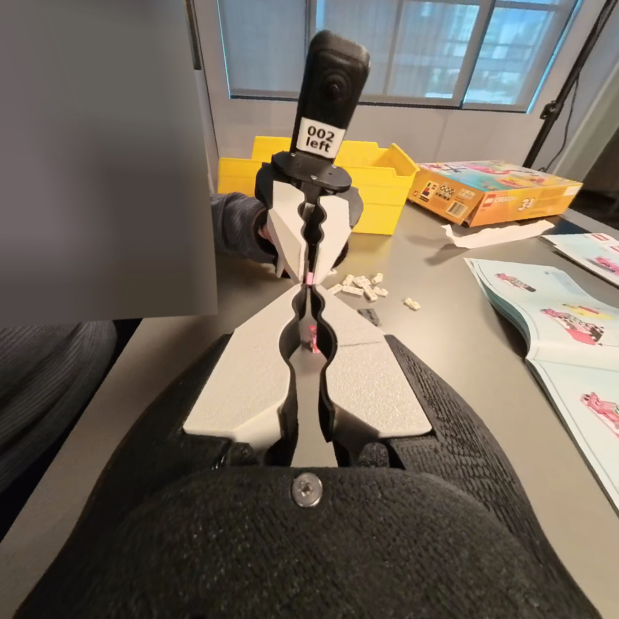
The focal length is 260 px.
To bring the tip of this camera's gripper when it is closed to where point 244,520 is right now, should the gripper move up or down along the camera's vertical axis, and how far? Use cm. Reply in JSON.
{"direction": "down", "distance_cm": 5.1}

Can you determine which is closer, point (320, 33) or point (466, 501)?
point (466, 501)

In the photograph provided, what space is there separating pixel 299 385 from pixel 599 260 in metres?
0.483

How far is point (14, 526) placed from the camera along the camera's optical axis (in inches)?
5.47

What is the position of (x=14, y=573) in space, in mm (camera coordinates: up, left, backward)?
(-128, 143, -126)

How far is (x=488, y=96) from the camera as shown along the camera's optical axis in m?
2.571

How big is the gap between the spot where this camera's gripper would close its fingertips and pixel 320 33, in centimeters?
17.3

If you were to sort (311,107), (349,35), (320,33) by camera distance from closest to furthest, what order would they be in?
(320,33)
(311,107)
(349,35)

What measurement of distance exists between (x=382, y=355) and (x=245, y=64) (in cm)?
316.5

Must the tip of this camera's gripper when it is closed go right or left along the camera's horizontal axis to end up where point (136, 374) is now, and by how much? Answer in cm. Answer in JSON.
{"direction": "left", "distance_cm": 14.1}

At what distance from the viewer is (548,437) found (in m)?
0.186

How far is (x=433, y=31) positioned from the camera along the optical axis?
2.270 metres

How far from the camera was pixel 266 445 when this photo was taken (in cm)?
7.4

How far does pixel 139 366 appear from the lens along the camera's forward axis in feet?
0.719

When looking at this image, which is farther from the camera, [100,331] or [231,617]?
[100,331]

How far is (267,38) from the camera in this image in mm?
2208

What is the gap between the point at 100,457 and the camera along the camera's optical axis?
16.5cm

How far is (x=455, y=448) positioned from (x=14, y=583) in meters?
0.209

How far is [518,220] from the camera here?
0.506 m

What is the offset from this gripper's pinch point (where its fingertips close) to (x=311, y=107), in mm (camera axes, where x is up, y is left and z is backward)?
(147, -2, -53)

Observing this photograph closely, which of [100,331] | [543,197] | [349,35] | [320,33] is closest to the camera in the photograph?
[320,33]

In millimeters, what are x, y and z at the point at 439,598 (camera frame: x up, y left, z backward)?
(-43, -19, -38)

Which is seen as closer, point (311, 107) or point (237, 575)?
point (237, 575)

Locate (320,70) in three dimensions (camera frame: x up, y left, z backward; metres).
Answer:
(0.169, -0.008, -0.183)

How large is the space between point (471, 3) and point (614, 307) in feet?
10.985

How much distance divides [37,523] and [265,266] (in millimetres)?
284

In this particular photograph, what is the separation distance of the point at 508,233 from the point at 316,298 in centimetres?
46.5
